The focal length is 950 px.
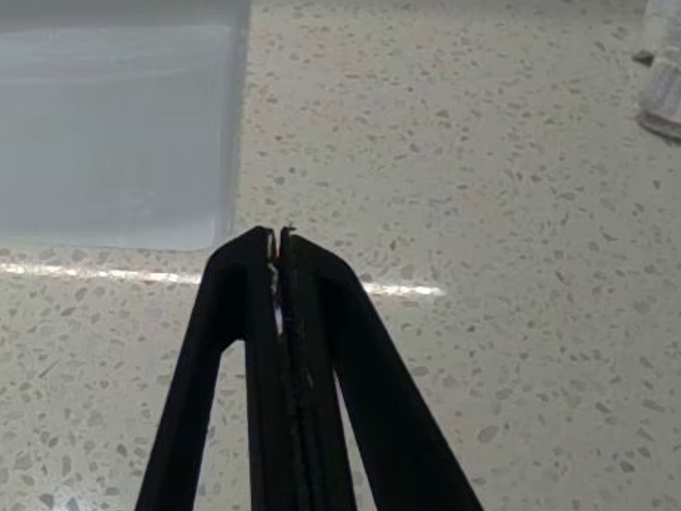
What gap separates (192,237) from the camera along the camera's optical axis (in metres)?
0.437

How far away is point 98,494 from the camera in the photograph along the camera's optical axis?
209 mm

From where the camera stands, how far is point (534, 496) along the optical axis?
0.231 m

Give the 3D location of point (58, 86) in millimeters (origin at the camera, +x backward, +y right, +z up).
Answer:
(-530, -161, 96)

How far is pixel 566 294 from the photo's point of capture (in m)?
0.277

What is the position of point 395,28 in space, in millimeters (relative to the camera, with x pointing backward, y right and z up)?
(-366, 19, 84)

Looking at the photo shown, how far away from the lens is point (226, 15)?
0.543m

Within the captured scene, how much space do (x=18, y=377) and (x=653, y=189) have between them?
0.199m

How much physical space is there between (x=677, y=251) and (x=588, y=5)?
131 millimetres

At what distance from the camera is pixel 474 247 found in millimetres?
287

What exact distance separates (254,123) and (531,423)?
140 mm

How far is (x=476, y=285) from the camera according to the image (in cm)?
27.6

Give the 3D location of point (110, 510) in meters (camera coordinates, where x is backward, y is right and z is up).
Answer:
(-0.208, -0.052, -0.058)

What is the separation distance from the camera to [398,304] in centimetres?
27.0

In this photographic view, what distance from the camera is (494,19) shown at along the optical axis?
1.219 feet

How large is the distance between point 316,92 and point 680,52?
11.5 centimetres

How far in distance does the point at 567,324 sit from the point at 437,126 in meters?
0.089

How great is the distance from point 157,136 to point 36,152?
6.6 cm
